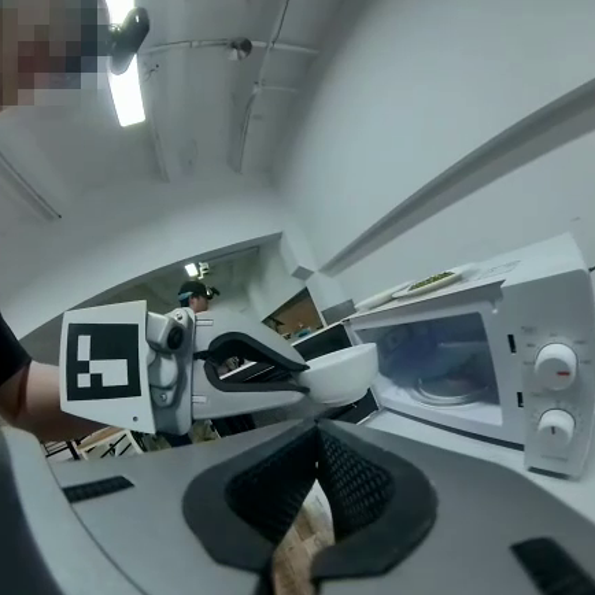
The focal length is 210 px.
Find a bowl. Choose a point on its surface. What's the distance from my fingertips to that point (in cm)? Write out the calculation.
Where the fingertips would meet: at (308, 418), depth ~ 10.7 cm
Bowl: at (339, 379), depth ~ 18.0 cm
Ahead = object depth - fingertip depth = 18.0 - 10.7 = 7.3 cm
Right of the fingertips ~ 2.3 cm
Down from the fingertips ~ -0.1 cm
Straight-line distance = sqrt(ahead**2 + right**2 + down**2) = sqrt(7.3**2 + 2.3**2 + (-0.1)**2) = 7.7 cm
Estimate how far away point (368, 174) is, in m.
1.356
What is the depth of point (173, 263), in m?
2.016
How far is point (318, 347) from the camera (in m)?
0.466
